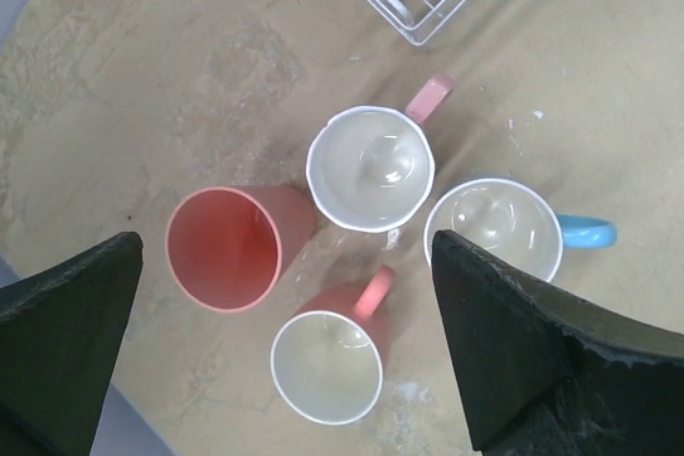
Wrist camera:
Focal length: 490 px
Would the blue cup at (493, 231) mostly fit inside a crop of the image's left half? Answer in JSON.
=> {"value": "no"}
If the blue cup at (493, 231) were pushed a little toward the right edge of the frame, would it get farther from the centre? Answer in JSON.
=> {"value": "yes"}
